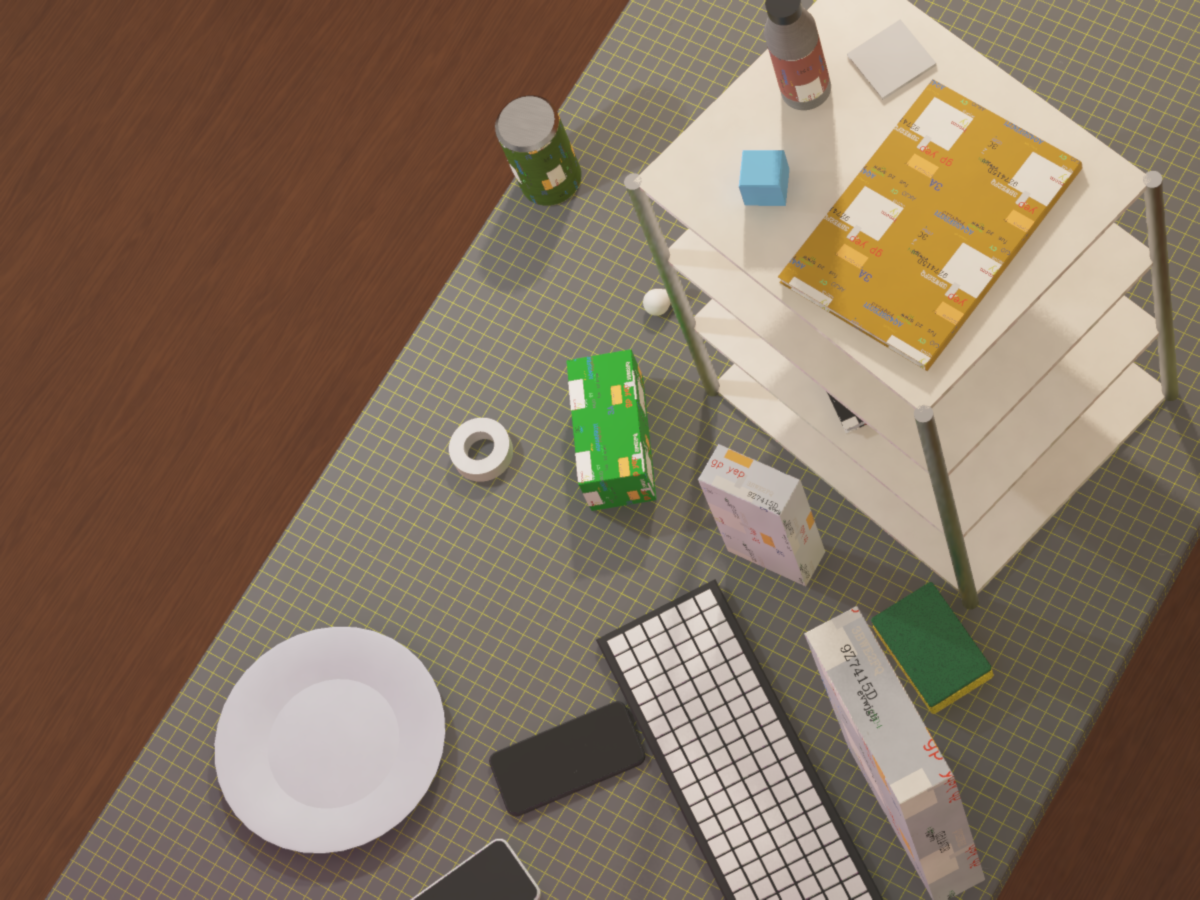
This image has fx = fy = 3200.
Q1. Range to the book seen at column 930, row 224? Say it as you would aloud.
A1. Two hundred seventy-two centimetres.

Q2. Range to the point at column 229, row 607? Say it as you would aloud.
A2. Four hundred fifteen centimetres.

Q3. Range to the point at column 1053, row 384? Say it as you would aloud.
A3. Two hundred ninety-six centimetres.

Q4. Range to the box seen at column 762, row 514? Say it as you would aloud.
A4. Two hundred ninety-five centimetres.

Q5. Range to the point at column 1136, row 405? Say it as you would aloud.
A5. Three hundred nine centimetres.

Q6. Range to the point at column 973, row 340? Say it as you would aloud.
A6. Two hundred sixty-eight centimetres.

